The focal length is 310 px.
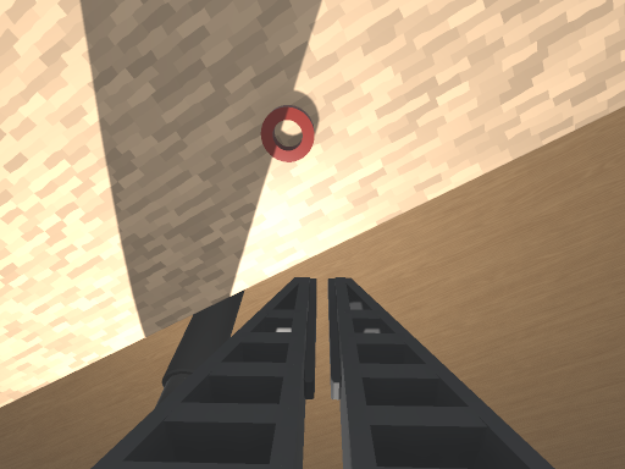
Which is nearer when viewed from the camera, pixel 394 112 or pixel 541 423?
pixel 394 112

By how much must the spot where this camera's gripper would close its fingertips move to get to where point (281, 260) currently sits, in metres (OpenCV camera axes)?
(-0.046, 0.022, 0.345)

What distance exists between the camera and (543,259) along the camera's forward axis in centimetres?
117.3

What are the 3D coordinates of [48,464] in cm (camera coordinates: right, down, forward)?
(-164.8, 143.5, 192.6)

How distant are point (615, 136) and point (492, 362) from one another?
1036 millimetres

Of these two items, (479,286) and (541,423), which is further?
(541,423)

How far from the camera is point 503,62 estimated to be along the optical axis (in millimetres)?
313

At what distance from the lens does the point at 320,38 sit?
30.4 centimetres

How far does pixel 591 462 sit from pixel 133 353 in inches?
106.46

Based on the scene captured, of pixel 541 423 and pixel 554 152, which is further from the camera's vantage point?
pixel 541 423

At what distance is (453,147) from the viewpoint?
354 millimetres

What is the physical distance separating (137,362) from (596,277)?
79.06 inches

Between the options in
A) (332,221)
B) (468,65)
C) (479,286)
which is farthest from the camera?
(479,286)

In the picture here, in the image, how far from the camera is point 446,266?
1191mm

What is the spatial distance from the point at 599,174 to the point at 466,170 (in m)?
1.001

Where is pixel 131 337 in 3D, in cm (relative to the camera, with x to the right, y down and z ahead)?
(-29.7, 16.9, 50.5)

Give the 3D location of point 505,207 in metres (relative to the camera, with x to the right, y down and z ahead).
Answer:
(0.670, -0.095, 1.069)

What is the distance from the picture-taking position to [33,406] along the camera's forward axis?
5.358 feet

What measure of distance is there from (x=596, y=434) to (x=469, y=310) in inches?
51.53

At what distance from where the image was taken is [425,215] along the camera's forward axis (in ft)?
3.562

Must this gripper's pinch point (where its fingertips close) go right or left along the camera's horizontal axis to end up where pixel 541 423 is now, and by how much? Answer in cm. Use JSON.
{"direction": "right", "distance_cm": 124.9}

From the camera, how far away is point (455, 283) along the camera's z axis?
1.231m

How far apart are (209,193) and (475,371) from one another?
1598 millimetres

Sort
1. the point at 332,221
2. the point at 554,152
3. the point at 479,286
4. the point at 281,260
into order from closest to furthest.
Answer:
1. the point at 332,221
2. the point at 281,260
3. the point at 554,152
4. the point at 479,286

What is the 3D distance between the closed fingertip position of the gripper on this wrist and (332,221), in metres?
0.318

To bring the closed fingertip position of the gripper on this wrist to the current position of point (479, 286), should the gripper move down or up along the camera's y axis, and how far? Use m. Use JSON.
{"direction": "down", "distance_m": 0.193}

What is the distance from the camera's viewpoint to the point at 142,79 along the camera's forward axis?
322mm
